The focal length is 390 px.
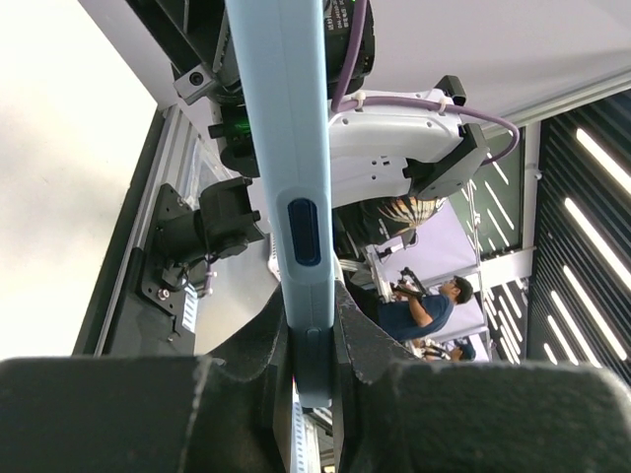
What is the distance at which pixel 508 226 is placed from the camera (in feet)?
14.781

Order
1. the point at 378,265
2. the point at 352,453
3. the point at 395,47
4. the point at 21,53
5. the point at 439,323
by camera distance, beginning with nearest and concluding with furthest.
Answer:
the point at 352,453, the point at 21,53, the point at 395,47, the point at 439,323, the point at 378,265

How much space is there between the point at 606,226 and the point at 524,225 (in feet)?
3.511

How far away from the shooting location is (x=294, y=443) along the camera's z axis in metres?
0.716

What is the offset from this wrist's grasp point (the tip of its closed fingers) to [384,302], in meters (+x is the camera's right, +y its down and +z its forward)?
(0.522, 0.448, 2.897)

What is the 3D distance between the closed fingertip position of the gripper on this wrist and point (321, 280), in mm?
63

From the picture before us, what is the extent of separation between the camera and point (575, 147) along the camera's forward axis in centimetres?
359.9

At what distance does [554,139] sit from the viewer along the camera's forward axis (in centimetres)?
388.7

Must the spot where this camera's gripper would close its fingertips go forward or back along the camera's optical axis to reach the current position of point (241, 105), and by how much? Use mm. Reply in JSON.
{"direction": "forward", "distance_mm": 125}

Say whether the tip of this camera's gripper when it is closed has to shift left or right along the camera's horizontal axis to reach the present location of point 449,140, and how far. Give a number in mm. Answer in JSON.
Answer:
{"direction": "right", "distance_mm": 122}

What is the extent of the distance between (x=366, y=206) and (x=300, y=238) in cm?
197.2

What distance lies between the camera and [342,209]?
6.783ft

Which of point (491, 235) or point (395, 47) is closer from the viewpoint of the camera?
point (395, 47)

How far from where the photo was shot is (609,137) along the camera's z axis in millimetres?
3071

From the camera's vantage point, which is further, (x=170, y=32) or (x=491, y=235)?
(x=491, y=235)

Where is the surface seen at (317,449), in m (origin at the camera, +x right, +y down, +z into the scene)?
(0.000, 0.443, 0.822)

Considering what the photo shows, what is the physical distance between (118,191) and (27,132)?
0.119 meters

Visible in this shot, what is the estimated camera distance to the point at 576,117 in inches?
135.68

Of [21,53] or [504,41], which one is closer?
[21,53]

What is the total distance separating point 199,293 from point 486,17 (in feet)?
2.104

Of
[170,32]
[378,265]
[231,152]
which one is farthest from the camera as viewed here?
[378,265]

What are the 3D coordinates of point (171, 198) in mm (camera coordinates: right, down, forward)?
(-216, -65, 567)

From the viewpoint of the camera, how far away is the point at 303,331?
0.099 meters

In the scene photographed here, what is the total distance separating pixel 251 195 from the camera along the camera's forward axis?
18.03 inches

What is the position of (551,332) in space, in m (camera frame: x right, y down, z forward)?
(2.675, 1.027, 4.385)

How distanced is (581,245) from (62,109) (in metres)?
4.480
